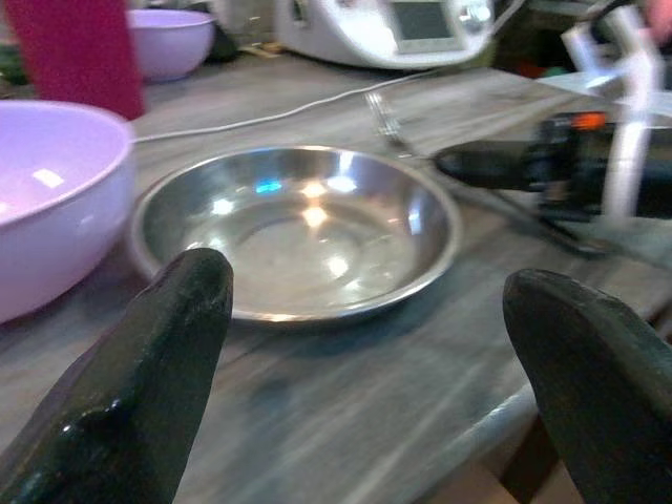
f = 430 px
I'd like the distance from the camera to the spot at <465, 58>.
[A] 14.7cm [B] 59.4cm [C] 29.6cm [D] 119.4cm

[B] 59.4cm

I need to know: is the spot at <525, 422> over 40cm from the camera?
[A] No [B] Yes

[A] No

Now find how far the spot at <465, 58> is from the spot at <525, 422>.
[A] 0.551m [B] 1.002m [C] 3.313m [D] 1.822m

[A] 0.551m

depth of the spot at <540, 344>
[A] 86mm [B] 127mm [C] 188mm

[A] 86mm

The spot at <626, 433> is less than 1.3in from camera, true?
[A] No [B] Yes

[A] No

